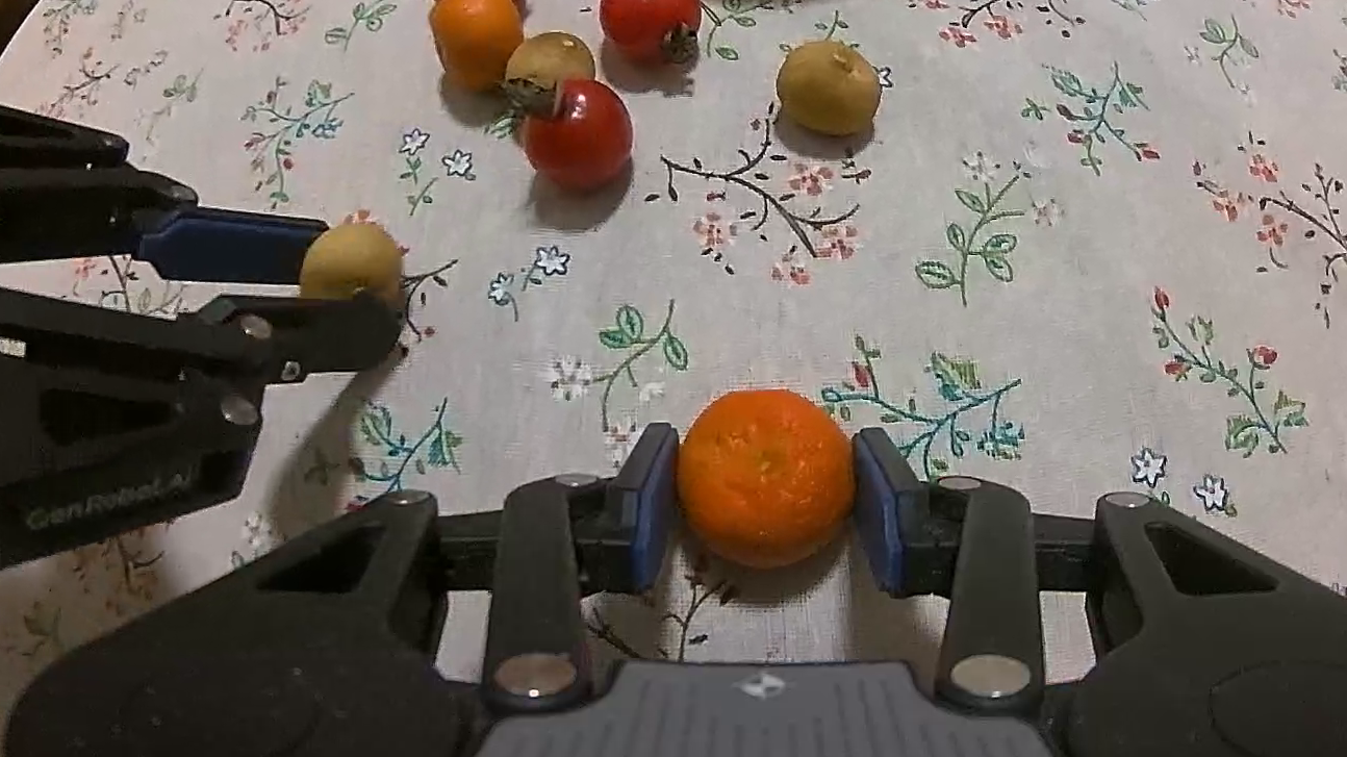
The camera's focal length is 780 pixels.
what is distance of the small tan round fruit at (827, 84) to the camera
(Unit: millimeters) Digits only.
196
Tell me if the small tan round fruit at (827, 84) would slide into a 12 millimetres opening without touching the sides. True or false?
False
Quick one: depth of the small orange at (763, 475)? (Unit: millimeters) Digits only.
126
